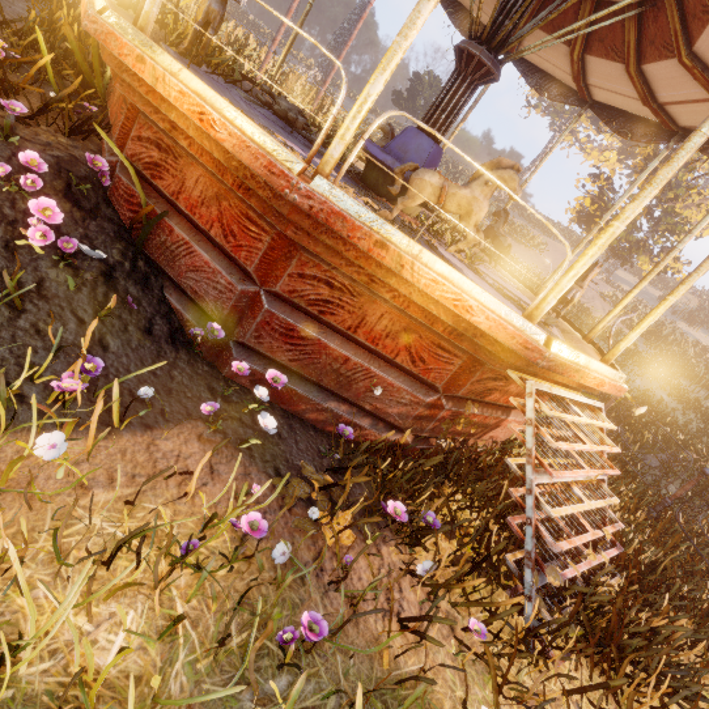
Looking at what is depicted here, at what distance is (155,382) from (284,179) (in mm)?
1721

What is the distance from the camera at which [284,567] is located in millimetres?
2475

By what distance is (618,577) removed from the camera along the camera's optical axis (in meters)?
4.00

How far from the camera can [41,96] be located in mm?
3820

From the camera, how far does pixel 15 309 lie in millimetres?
2678

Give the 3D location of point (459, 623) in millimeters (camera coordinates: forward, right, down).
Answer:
(2930, 722, 1823)

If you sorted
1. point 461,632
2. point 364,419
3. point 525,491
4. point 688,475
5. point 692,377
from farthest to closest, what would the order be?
point 692,377
point 688,475
point 364,419
point 525,491
point 461,632

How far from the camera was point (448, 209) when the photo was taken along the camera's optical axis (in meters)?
3.44

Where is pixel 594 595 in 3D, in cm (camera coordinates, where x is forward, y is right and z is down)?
(333, 188, 188)

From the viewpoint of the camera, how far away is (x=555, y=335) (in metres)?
4.86

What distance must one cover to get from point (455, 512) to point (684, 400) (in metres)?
13.4

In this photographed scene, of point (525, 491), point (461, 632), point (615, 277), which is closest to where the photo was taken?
point (461, 632)

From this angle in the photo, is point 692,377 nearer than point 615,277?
Yes

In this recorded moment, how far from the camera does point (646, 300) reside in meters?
33.4

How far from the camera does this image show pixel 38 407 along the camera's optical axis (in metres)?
2.13

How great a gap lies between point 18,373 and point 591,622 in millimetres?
4371

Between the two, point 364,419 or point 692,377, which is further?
point 692,377

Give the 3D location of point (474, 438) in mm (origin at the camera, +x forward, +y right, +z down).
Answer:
(4612, 1319, 913)

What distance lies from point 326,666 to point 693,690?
244 centimetres

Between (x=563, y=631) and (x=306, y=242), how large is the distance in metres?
3.06

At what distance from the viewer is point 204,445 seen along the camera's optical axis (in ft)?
9.51

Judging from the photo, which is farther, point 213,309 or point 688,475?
point 688,475

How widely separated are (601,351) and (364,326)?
14.1 feet
